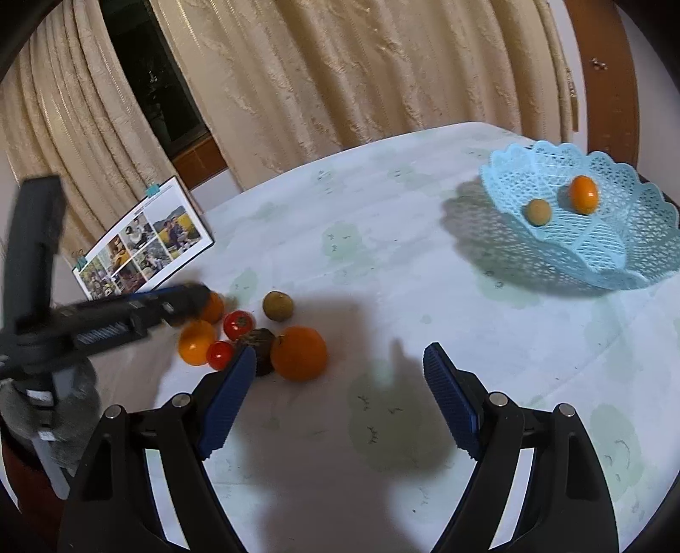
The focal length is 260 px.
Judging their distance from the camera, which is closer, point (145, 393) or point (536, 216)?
point (536, 216)

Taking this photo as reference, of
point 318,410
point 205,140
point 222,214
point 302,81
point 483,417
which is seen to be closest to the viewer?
point 483,417

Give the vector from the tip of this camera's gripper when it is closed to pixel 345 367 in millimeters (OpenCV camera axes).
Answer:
(5, 24, 43)

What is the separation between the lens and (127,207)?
0.546m

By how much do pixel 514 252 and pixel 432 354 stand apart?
0.148 meters

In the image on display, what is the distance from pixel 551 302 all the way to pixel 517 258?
5.2cm

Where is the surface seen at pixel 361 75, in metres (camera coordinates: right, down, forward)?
(0.067, -0.567, 0.566)

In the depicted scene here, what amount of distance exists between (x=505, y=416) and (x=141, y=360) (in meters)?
0.370

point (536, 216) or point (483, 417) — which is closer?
point (483, 417)

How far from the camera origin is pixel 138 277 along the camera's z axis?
0.375m

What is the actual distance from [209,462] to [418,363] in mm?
172

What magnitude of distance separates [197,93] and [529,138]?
1.025 meters

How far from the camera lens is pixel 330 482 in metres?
0.118

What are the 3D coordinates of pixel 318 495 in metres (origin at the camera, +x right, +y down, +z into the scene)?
(-0.011, 0.126, 0.113)

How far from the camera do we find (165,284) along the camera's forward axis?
0.384 m

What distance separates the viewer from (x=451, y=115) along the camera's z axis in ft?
2.143

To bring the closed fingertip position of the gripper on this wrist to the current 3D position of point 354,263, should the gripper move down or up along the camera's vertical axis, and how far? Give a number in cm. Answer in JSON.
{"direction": "up", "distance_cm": 5.1}

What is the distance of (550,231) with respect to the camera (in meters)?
0.179

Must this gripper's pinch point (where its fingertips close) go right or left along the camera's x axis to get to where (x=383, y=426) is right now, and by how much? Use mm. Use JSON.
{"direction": "right", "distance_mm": 26}

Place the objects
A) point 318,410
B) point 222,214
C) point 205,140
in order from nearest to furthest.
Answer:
point 318,410
point 222,214
point 205,140

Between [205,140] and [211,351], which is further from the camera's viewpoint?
[205,140]

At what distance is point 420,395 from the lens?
0.140m

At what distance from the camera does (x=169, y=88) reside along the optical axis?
801mm

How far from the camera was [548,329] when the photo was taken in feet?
0.429

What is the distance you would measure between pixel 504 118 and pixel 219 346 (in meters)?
0.949

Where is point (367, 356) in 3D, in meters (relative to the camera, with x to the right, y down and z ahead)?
(0.021, 0.053, 0.172)

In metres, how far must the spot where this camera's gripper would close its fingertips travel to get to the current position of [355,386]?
0.046
